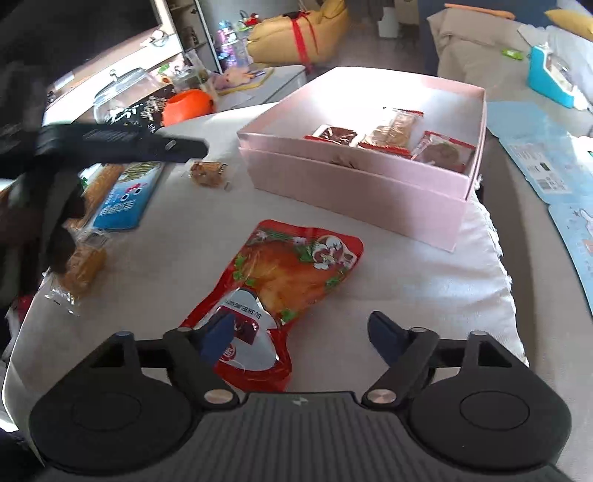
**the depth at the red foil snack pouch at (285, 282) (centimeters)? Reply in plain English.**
The range from the camera to the red foil snack pouch at (285, 282) is 13.3cm.

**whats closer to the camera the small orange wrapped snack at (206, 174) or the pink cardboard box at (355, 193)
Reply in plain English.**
Of the two, the small orange wrapped snack at (206, 174) and the pink cardboard box at (355, 193), the one nearest the camera is the pink cardboard box.

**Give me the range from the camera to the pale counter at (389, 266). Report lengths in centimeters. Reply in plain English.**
The camera sees the pale counter at (389, 266) at a depth of 18.9cm.

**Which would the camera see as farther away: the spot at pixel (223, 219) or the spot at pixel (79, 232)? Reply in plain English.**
When the spot at pixel (223, 219) and the spot at pixel (79, 232) are compared by camera distance, the farther is the spot at pixel (79, 232).

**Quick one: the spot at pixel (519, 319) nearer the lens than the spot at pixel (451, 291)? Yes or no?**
no

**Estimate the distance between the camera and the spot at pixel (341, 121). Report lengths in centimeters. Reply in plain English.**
In camera coordinates, the spot at pixel (341, 121) has a depth of 32.0cm.

